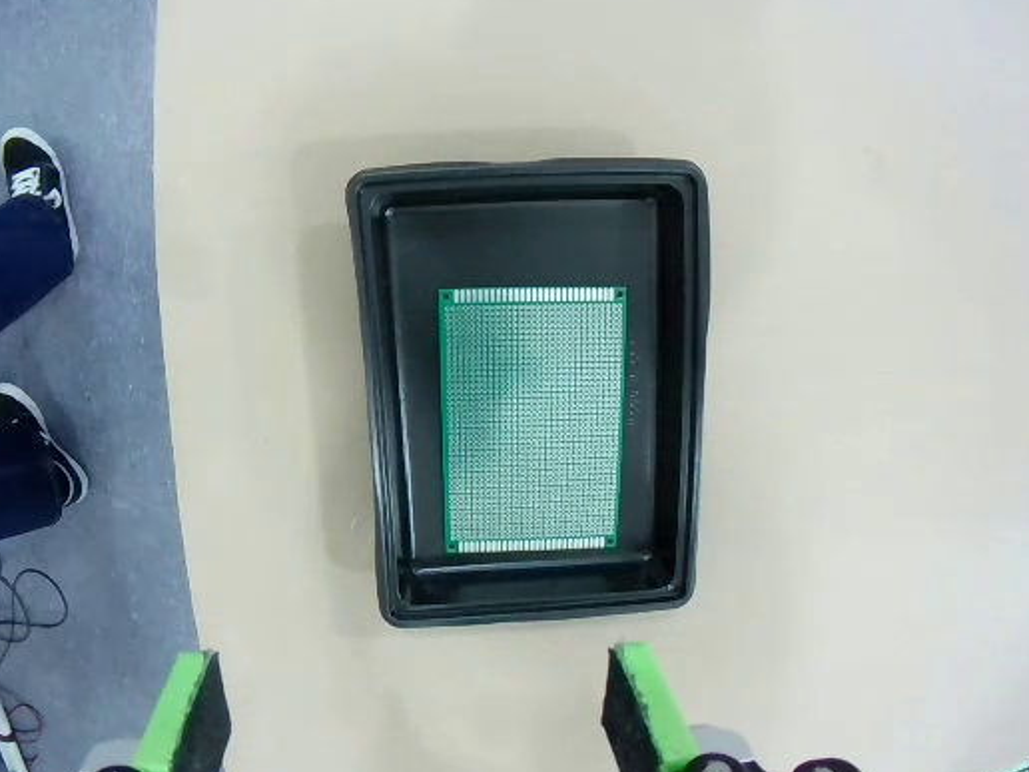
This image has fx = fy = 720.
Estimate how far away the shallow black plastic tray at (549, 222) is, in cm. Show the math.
Physical size: about 13.4 cm
Edge pixels: (370, 398), (702, 380)
Size in the image = sqrt((702 - 370)^2 + (398 - 380)^2) = 332 px
Distance from the camera = focal length * physical size / size in the image = 720 * 13.4 / 332 = 29.1 cm
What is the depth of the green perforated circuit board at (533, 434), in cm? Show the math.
Physical size: about 11.8 cm
Edge pixels: (533, 288), (533, 549)
Size in the image = 549 - 288 = 261 px
Distance from the camera = focal length * physical size / size in the image = 720 * 11.8 / 261 = 32.6 cm
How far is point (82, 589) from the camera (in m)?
1.344
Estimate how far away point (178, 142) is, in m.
0.280
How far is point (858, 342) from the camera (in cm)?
29.6
